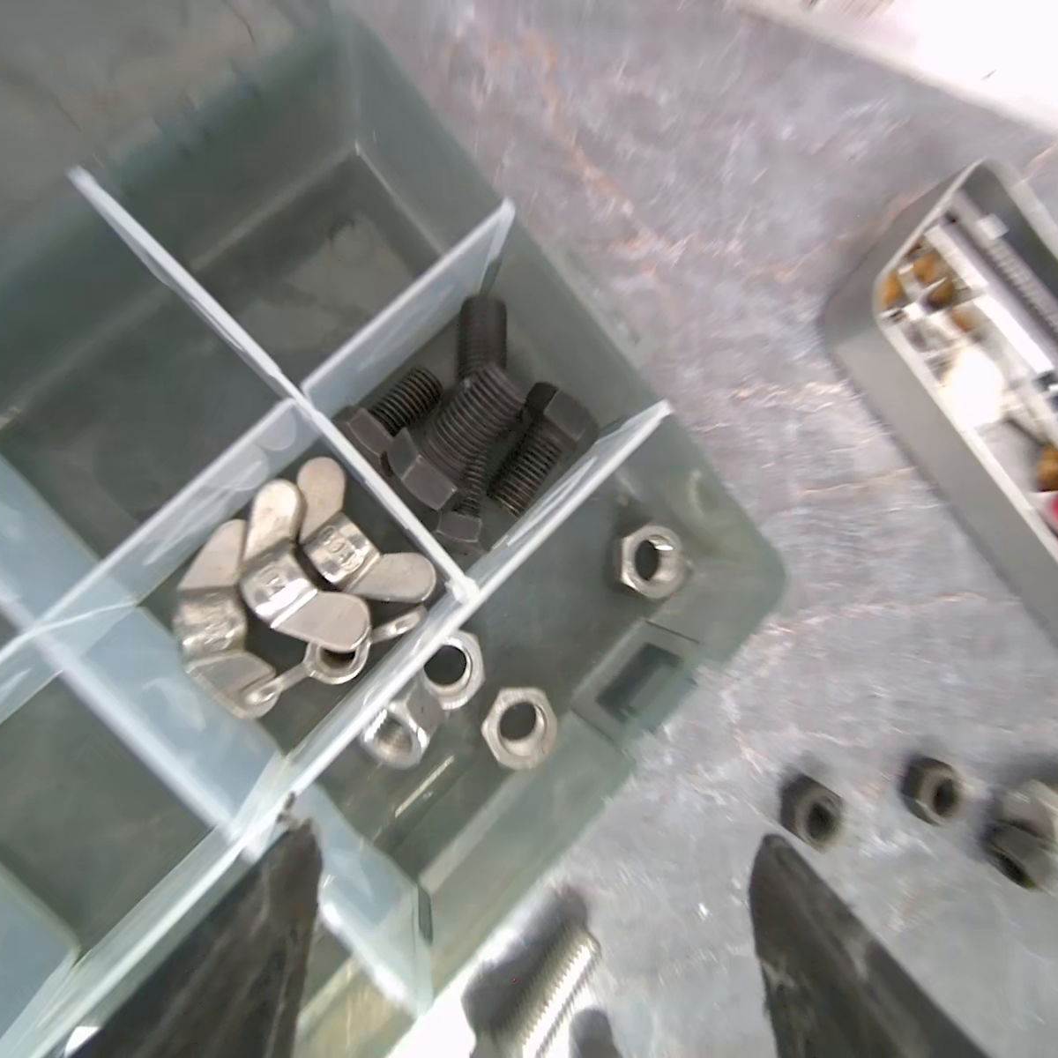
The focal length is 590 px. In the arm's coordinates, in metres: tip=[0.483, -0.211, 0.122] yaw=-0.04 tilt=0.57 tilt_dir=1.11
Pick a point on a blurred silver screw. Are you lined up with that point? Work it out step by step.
Blurred silver screw: at (563, 990)
Where the gripper would land: (449, 709)
Gap right in the picture: about 0.039 m
Gap up in the picture: about -0.088 m
Picture right, in the arm's axes = (cos(yaw), sin(yaw)) = (cos(-0.04), sin(-0.04)) = (0.999, -0.040)
Picture up, in the arm's axes = (-sin(yaw), cos(yaw)) = (0.040, 0.999)
Move = gap right * picture right + gap up * picture up = 0.039 * (0.999, -0.040) + (-0.088) * (0.040, 0.999) = (0.035, -0.089) m
New position = tip + move = (0.483, -0.211) + (0.035, -0.089) = (0.518, -0.300) m
Distance to move = sqrt(0.035^2 + (-0.089)^2) = 0.096 m
Lined up (within 0.02 m)? 0.096 >= 0.02, so no
